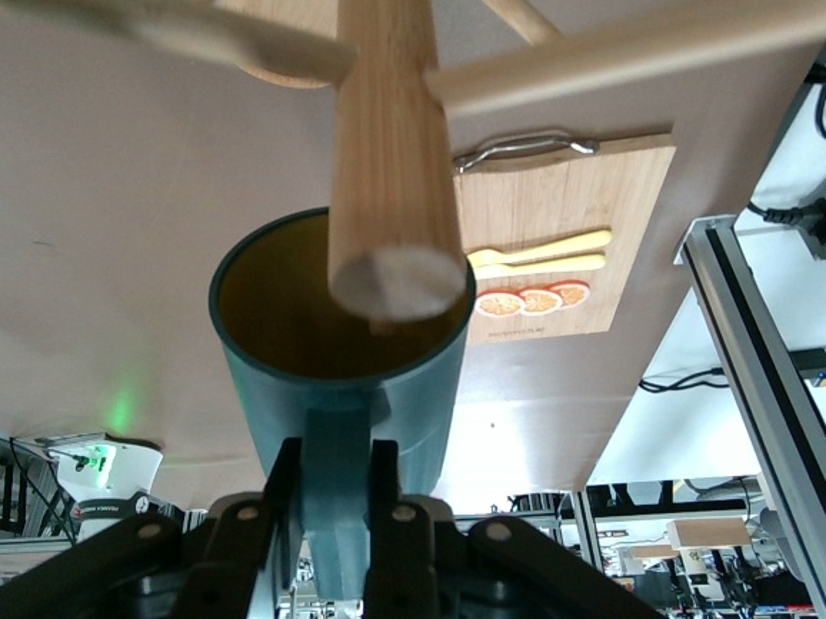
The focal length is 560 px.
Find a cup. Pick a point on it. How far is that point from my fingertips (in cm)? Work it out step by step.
Where the fingertips would meet: pixel (338, 491), depth ≈ 16.4 cm
Cup: pixel (340, 389), depth ≈ 14.3 cm
Forward = object depth − fingertip depth = 14.3 − 16.4 = -2.1 cm
Right of the fingertips ≈ 0.2 cm
Down from the fingertips ≈ -3.4 cm
Total distance = √(forward² + right² + down²) = √((-2.1)² + 0.2² + (-3.4)²) = 4.0 cm
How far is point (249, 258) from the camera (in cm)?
18.7
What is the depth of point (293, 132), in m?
0.44
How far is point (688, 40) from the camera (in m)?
0.09
